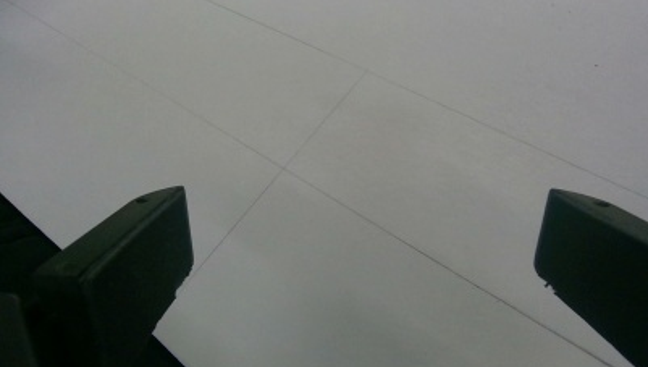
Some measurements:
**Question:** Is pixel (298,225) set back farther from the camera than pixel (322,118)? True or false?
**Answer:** false

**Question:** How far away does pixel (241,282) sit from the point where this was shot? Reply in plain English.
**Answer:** Measured from the camera, pixel (241,282) is 18 centimetres away.

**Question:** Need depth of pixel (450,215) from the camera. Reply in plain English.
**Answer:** Looking through the camera, pixel (450,215) is about 19 centimetres away.

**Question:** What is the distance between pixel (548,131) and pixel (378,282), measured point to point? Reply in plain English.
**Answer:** The distance separating pixel (548,131) and pixel (378,282) is roughly 14 centimetres.

